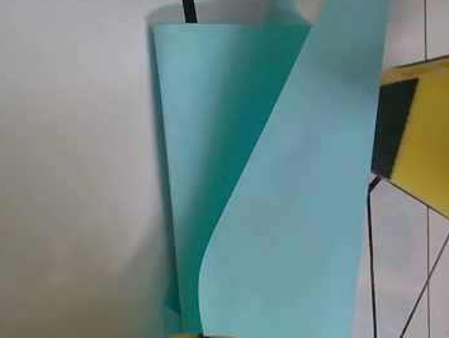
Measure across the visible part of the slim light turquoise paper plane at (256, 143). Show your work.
True span: about 4.4 cm
Edge pixels: (165, 133), (369, 156)
Apparent span = sqrt((369 - 165)^2 + (156 - 133)^2) = 205 px
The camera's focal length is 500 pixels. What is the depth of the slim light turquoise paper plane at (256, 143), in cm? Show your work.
Distance from the camera = focal length * true span / apparent span = 500 * 4.4 / 205 = 10.7 cm
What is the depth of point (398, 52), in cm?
22.5
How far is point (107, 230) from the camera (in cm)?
9.0
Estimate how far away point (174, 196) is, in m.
0.102
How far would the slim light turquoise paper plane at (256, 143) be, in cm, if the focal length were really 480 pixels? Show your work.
Distance from the camera = focal length * true span / apparent span = 480 * 4.4 / 205 = 10.3 cm
